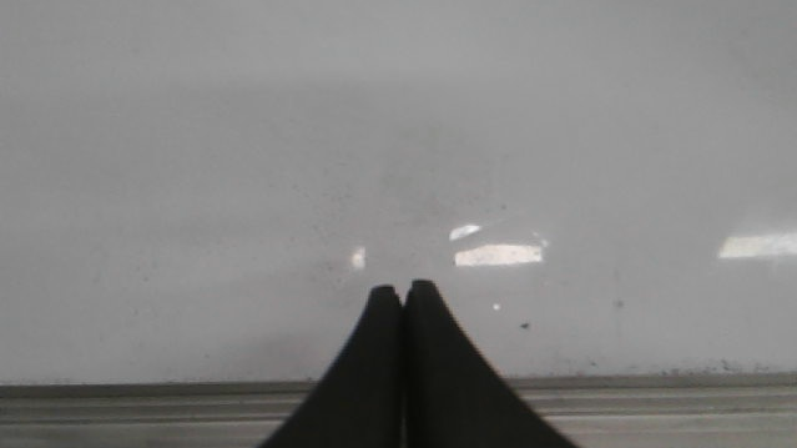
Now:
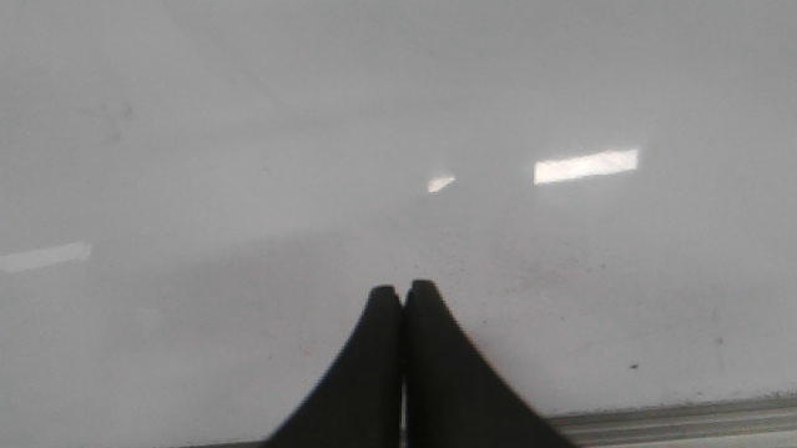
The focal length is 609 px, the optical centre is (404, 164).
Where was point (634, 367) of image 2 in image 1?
[524, 326]
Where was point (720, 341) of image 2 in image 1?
[620, 306]
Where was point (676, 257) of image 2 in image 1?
[583, 207]
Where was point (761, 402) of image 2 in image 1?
[659, 379]
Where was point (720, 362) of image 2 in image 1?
[618, 330]
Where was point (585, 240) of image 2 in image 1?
[488, 176]
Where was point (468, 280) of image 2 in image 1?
[351, 207]
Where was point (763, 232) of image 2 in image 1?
[676, 190]
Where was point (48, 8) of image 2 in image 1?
out of view
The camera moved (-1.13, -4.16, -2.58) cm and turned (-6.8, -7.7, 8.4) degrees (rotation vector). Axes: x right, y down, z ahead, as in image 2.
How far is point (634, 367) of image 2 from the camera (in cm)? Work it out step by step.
In image 1: (524, 326)
Lens distortion: small
With the camera's turn undone = (524, 326) rotated by (6.8, 7.7, -8.4) degrees = (626, 230)
Shift in y = 230 - 367 = -137 px
Pixels from centre = 230 - 164 = 66 px
Depth = (focal length × move down - pixels from centre × move ahead) / shift = (609 × (-4.16) - 66 × (-2.58)) / (-137) = (-2533.44 - (-170.28)) / (-137) = -2363.16 / (-137) = 17.2 cm
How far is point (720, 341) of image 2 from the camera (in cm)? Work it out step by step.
In image 1: (620, 306)
Lens distortion: small
With the camera's turn undone = (620, 306) rotated by (6.8, 7.7, -8.4) degrees = (727, 198)
Shift in y = 198 - 341 = -143 px
Pixels from centre = 198 - 164 = 34 px
Depth = (focal length × move down - pixels from centre × move ahead) / shift = (609 × (-4.16) - 34 × (-2.58)) / (-143) = (-2533.44 - (-87.72)) / (-143) = -2445.72 / (-143) = 17.1 cm
